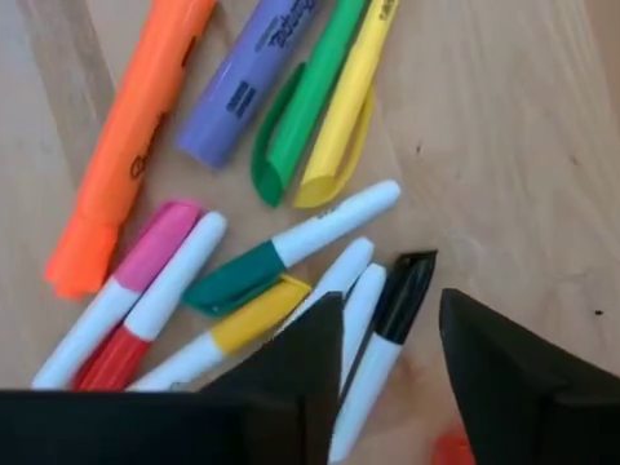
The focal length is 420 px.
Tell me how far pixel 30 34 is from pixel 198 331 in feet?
0.423

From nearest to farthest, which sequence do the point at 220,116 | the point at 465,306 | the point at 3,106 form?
the point at 465,306, the point at 220,116, the point at 3,106

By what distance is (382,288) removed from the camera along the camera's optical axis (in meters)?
0.159

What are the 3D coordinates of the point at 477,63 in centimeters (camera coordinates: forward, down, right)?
(16.0, -6.7, 6.7)

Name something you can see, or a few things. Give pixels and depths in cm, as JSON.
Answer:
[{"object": "black-capped white marker", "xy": [384, 337], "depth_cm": 15.5}]

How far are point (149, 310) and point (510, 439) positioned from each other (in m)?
0.125

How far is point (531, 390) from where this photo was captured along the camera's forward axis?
0.191ft

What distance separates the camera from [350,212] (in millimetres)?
154

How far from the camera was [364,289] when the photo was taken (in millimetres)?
157

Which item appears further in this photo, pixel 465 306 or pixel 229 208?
pixel 229 208

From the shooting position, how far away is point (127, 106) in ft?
0.491

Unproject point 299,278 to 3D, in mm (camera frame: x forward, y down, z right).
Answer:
(163, 18, -4)

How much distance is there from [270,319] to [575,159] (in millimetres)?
136

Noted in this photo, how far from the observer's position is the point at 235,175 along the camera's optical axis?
6.48 inches

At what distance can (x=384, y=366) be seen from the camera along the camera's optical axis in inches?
6.12

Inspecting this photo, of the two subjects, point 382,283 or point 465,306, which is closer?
point 465,306

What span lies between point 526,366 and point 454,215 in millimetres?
106

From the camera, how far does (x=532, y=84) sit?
0.159m
